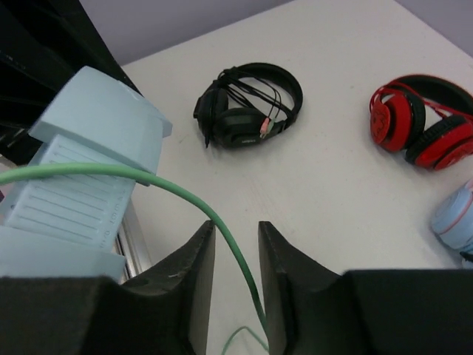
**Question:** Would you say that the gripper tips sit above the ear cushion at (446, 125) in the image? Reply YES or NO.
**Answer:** NO.

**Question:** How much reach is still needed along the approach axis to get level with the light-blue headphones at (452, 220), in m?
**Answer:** 0.116 meters from the fingertips.

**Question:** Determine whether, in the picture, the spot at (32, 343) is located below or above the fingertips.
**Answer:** In the picture, the spot at (32, 343) is below the fingertips.

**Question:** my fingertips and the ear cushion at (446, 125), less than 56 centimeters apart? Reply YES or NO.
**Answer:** YES

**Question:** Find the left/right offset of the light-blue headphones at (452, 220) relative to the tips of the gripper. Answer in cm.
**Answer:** It comes to 26.6 centimeters right.

